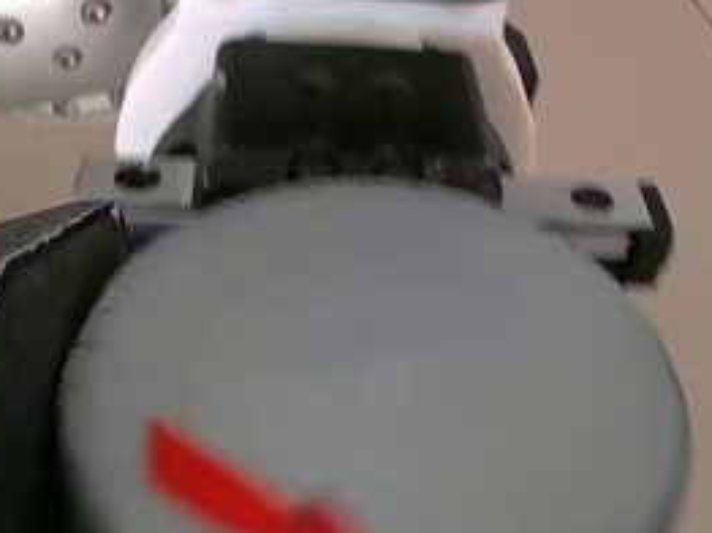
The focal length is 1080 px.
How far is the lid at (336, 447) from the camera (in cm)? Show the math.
Real span ~ 4.5 cm
Edges: (62, 379), (668, 530)
Span in pixels = sqrt((668 - 62)**2 + (530 - 379)**2) = 625 px
Distance from the camera = focal length * real span / span in pixels = 1080 * 4.5 / 625 = 7.8 cm
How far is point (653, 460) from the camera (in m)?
0.080
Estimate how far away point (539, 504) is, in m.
0.074
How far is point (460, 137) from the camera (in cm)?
13.9
